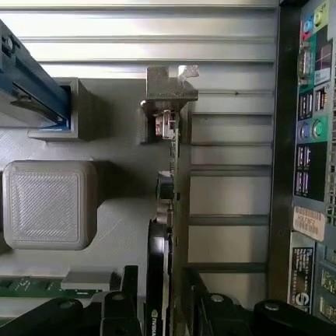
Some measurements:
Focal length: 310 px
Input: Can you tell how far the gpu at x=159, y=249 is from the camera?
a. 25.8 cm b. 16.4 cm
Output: b.
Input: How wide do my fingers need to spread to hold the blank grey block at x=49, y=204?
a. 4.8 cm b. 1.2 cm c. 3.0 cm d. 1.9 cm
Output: c.
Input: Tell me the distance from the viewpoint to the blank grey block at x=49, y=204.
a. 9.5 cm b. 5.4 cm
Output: a.
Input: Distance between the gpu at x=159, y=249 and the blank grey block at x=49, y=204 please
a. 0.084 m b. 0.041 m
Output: a.
